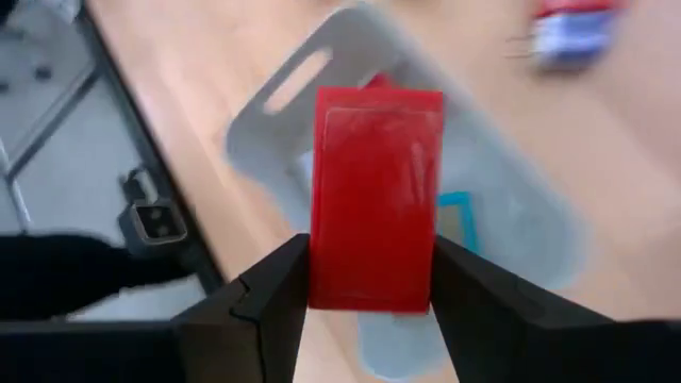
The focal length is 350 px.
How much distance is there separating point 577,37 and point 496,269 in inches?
7.75

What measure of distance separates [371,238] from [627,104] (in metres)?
0.22

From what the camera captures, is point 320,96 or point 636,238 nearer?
point 320,96

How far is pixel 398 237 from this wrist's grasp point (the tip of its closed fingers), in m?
0.02

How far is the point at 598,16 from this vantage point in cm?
19.8

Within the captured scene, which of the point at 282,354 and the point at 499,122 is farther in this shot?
the point at 499,122

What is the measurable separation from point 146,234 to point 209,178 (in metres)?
0.07

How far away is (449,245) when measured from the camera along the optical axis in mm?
95

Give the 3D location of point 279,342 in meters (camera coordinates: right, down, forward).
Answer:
(-0.012, 0.031, 0.071)

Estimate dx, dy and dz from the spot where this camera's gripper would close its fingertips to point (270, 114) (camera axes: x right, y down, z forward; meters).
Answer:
(-0.060, -0.073, 0.141)

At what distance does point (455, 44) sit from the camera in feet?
0.84

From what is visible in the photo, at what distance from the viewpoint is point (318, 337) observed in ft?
0.94

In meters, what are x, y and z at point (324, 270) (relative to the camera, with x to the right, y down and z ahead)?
(-0.004, 0.022, 0.092)

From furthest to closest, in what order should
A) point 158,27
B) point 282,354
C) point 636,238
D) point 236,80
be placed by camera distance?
point 158,27, point 236,80, point 636,238, point 282,354

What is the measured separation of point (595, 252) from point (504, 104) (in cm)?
11.3

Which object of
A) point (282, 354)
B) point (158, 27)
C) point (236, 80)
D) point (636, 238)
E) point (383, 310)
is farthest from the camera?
point (158, 27)

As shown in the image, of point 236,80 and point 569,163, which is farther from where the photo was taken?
point 236,80

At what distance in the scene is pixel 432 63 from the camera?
26.1 centimetres

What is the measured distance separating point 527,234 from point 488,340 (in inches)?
7.36

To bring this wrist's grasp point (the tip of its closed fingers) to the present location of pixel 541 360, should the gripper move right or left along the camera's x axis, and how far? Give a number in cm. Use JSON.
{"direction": "right", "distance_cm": 2.1}

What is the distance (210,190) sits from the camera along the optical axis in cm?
33.4

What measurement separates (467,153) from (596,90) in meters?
0.09

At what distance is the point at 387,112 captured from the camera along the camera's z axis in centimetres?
8.8

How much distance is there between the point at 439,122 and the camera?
88mm

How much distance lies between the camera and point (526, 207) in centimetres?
23.1

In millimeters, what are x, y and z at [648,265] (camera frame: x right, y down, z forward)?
(189, 46, 209)

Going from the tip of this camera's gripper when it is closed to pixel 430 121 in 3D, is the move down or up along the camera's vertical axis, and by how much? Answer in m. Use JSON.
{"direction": "up", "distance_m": 0.036}
